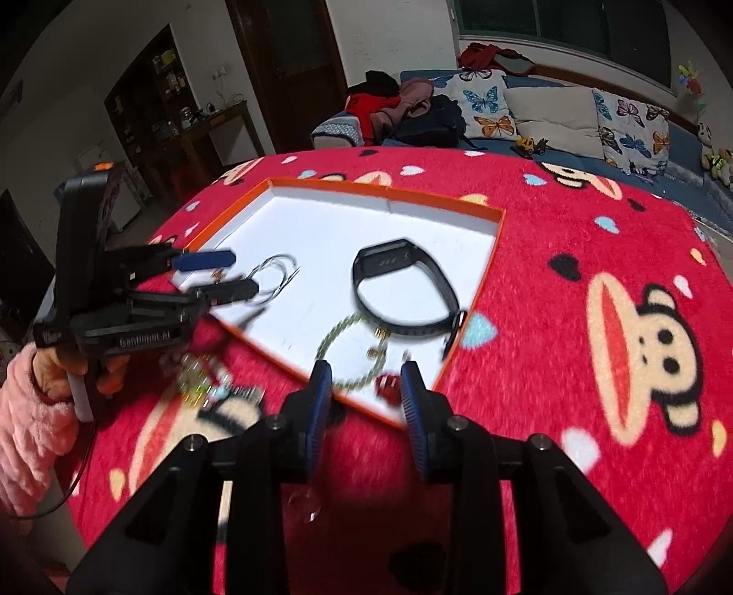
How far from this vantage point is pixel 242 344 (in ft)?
0.678

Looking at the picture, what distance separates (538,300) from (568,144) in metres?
1.516

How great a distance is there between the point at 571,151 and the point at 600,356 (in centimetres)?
152.2

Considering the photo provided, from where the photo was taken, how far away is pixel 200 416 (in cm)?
17.0

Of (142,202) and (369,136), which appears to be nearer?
(369,136)

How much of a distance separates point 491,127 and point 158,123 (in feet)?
13.207

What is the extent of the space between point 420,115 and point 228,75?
6.299 feet

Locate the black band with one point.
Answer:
(403, 293)

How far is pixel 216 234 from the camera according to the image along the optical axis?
0.304 m

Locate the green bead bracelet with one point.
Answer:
(353, 353)

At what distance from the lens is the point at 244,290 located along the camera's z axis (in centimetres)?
19.1

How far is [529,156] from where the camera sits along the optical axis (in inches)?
40.37

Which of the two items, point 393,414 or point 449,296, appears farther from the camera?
point 449,296

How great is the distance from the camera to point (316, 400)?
0.092 m

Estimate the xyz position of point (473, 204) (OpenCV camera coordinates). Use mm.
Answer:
(92, -81, 223)

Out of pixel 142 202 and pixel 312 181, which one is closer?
pixel 312 181

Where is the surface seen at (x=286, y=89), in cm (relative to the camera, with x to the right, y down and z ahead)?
(-69.4, -179.3, 184.5)

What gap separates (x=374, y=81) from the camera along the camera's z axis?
3.831ft

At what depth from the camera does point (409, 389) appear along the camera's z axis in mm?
101
